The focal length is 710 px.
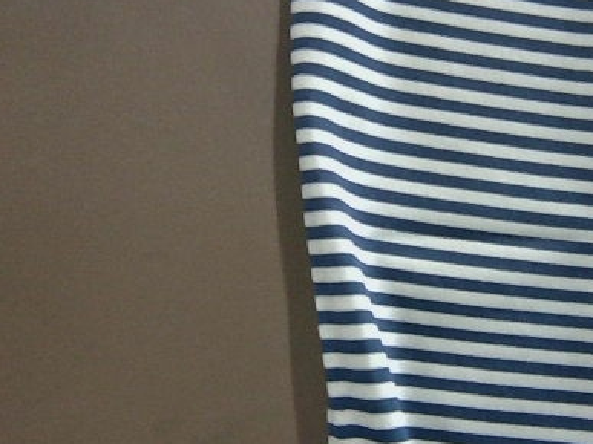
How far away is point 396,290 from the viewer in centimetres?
17.9

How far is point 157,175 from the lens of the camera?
0.179 m

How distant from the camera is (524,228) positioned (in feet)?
0.592

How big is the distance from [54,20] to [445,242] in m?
0.111

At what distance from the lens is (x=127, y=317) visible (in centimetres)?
17.8

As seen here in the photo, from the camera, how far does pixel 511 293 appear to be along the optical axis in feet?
0.589

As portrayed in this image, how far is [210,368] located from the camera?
178mm

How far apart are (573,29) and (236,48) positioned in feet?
0.293

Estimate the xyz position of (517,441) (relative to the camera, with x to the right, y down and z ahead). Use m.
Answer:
(0.056, 0.056, 0.179)

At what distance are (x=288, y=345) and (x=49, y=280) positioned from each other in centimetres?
5.9

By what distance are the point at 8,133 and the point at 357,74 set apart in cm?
8.6

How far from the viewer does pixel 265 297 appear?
0.586 feet

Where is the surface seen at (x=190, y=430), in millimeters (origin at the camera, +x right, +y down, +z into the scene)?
(-25, 50, 178)

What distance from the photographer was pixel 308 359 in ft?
0.586

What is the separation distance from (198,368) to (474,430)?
7.0cm

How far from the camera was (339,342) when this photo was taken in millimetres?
176

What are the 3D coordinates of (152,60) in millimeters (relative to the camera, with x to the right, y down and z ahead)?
(-36, -40, 179)
